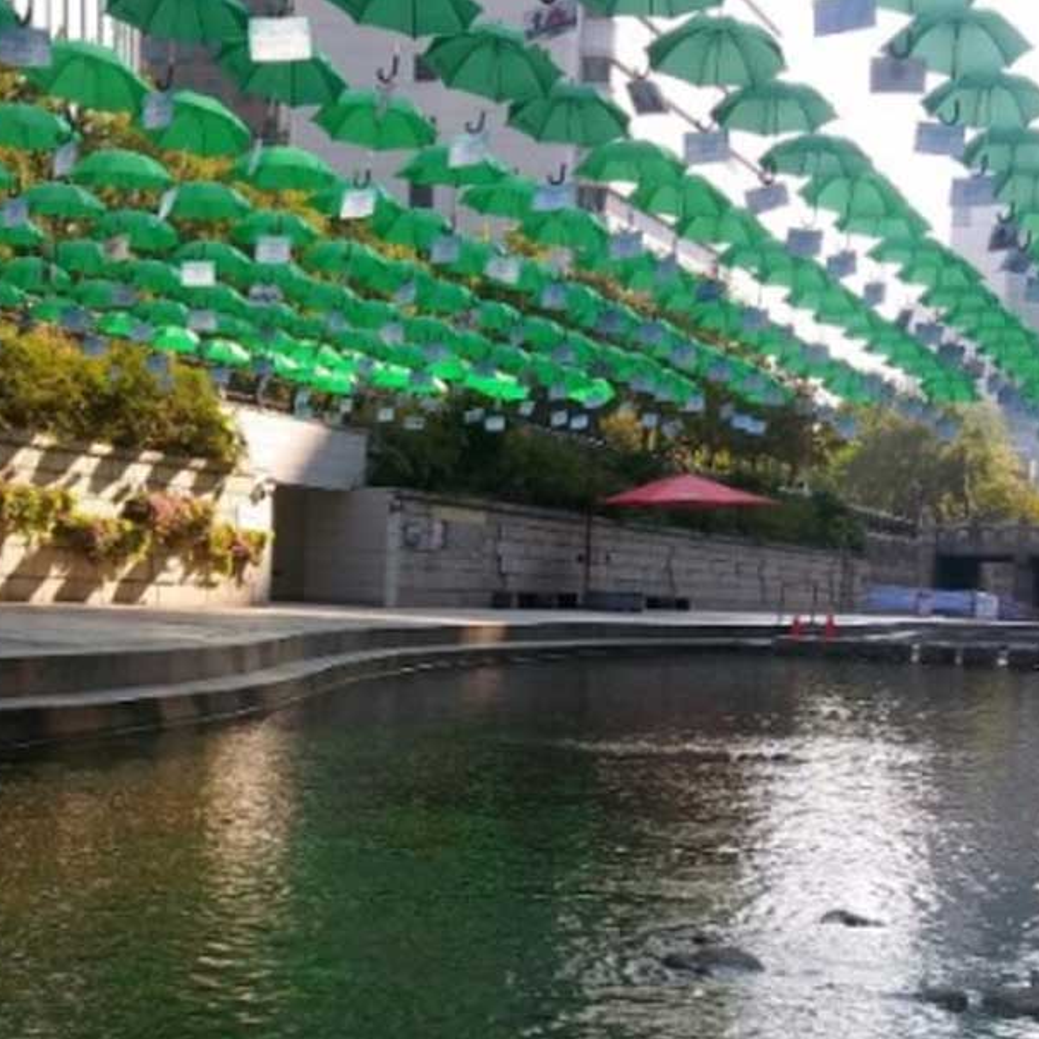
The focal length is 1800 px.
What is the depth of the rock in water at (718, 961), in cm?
652.3
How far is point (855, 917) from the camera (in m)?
7.484
